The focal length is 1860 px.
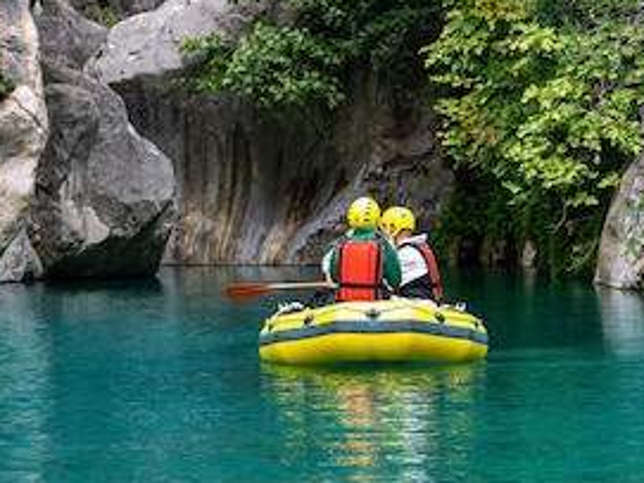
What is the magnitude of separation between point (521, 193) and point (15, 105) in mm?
9258

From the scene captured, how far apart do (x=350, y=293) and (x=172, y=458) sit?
660 centimetres

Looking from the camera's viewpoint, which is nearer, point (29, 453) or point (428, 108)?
point (29, 453)

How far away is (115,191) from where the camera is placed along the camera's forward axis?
38.0 meters

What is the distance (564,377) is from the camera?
1715cm

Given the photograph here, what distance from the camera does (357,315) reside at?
17.7 metres

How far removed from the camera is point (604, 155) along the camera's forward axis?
3452 cm

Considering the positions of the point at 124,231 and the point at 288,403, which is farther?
the point at 124,231

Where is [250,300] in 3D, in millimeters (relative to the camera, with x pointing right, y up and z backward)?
(-1139, -949, -29820)

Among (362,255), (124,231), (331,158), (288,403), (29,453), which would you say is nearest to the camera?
(29,453)

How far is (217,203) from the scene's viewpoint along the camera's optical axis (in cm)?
4761

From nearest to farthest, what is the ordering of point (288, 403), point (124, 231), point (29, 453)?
point (29, 453)
point (288, 403)
point (124, 231)

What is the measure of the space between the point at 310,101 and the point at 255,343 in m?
24.4

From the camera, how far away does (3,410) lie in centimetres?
1533

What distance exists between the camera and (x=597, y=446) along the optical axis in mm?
12742

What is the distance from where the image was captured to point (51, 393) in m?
16.5

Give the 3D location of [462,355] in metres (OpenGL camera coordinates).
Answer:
(1.38, -1.12, -18.30)

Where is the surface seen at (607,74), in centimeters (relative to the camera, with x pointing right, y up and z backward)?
(413, 241, -2689)

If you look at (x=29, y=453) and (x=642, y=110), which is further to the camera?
(x=642, y=110)

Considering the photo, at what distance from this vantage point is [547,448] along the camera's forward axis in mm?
12663

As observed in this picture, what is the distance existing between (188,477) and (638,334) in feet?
35.6

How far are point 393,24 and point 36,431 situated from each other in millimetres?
26925

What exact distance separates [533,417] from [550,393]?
5.24ft
